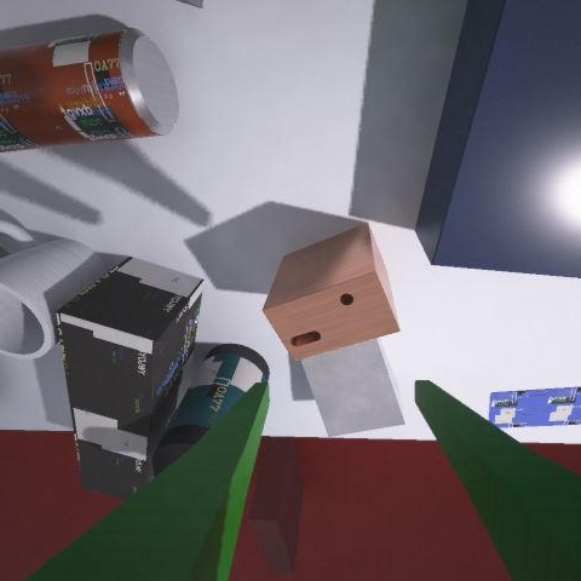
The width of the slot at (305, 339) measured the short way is 8 millimeters.
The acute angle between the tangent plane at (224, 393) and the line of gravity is 0°.
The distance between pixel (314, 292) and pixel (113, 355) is 151 millimeters.
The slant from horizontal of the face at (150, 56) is 90°.
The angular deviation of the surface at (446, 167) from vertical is 0°.
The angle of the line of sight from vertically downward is 32°.
